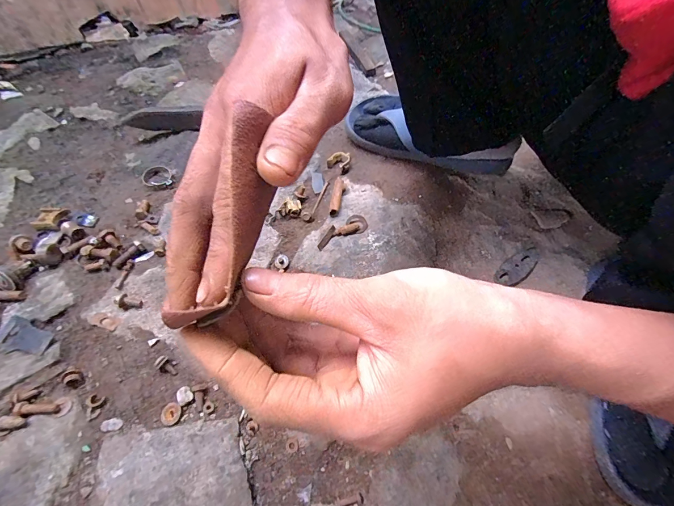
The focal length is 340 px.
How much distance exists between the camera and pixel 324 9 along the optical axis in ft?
0.564

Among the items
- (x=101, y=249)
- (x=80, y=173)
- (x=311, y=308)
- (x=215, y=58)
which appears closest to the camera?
(x=311, y=308)

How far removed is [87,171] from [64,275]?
178 mm

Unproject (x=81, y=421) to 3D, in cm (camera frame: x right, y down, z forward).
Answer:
(-23.5, 15.5, 31.1)

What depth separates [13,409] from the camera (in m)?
0.305

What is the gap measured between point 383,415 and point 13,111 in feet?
2.415

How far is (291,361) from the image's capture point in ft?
0.511

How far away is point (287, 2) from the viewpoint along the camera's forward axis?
0.165 meters

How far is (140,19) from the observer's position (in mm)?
755

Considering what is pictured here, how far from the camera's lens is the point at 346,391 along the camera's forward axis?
0.124 m

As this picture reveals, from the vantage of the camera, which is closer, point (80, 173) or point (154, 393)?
point (154, 393)

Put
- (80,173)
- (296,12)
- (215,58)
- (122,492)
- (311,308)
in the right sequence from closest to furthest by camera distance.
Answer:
(311,308) < (296,12) < (122,492) < (80,173) < (215,58)

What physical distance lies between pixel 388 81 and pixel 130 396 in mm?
634

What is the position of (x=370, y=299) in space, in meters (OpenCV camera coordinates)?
(0.013, 0.018, 0.127)

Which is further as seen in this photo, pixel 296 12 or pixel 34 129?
pixel 34 129

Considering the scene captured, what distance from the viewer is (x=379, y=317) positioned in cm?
12.6

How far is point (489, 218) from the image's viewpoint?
18.42 inches

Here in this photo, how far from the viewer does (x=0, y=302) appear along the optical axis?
36.2cm

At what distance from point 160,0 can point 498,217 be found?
864 mm

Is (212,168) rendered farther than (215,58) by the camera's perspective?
No

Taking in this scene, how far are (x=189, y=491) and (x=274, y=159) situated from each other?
0.297 m

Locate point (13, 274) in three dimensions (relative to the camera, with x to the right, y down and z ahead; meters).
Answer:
(-0.348, 0.023, 0.362)

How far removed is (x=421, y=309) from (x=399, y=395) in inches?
1.25
